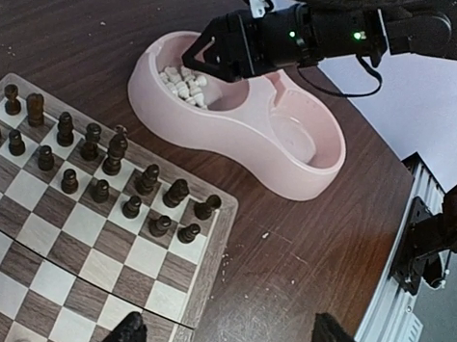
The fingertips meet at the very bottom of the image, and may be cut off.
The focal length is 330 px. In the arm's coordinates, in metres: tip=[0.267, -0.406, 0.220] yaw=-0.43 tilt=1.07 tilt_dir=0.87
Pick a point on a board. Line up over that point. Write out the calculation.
Board: pixel (75, 244)
Where the gripper would land: (128, 337)
Gap right in the image ≈ -0.058 m
Gap up in the image ≈ 0.070 m
Image right, in the arm's axes = (cos(yaw), sin(yaw)) = (cos(-0.43), sin(-0.43)) = (0.909, -0.417)
Image up, in the arm's axes = (-sin(yaw), cos(yaw)) = (0.417, 0.909)
Move = gap right · image right + gap up · image up = -0.058 · (0.909, -0.417) + 0.070 · (0.417, 0.909) = (-0.024, 0.088) m
Goal = tip + move = (0.267, -0.406) + (-0.024, 0.088) = (0.243, -0.318) m
Distance to move = √((-0.024)² + 0.088²) = 0.091 m
Already lined up (within 0.02 m)? 0.091 ≥ 0.02, so no
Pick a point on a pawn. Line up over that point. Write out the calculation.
Pawn: pixel (15, 146)
Where the gripper would land: (128, 337)
Gap right in the image ≈ -0.132 m
Gap up in the image ≈ 0.140 m
Image right, in the arm's axes = (cos(yaw), sin(yaw)) = (cos(-0.43), sin(-0.43)) = (0.909, -0.417)
Image up, in the arm's axes = (-sin(yaw), cos(yaw)) = (0.417, 0.909)
Move = gap right · image right + gap up · image up = -0.132 · (0.909, -0.417) + 0.140 · (0.417, 0.909) = (-0.062, 0.182) m
Goal = tip + move = (0.267, -0.406) + (-0.062, 0.182) = (0.205, -0.224) m
Distance to move = √((-0.062)² + 0.182²) = 0.192 m
Already lined up (within 0.02 m)? 0.192 ≥ 0.02, so no
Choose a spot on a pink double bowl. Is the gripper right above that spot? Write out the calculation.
Pink double bowl: pixel (261, 122)
Where the gripper would land: (128, 337)
Gap right in the image ≈ 0.112 m
Gap up in the image ≈ 0.238 m
Image right, in the arm's axes = (cos(yaw), sin(yaw)) = (cos(-0.43), sin(-0.43)) = (0.909, -0.417)
Image up, in the arm's axes = (-sin(yaw), cos(yaw)) = (0.417, 0.909)
Move = gap right · image right + gap up · image up = 0.112 · (0.909, -0.417) + 0.238 · (0.417, 0.909) = (0.201, 0.170) m
Goal = tip + move = (0.267, -0.406) + (0.201, 0.170) = (0.468, -0.236) m
Distance to move = √(0.201² + 0.170²) = 0.263 m
Lined up (within 0.02 m)? 0.263 ≥ 0.02, so no
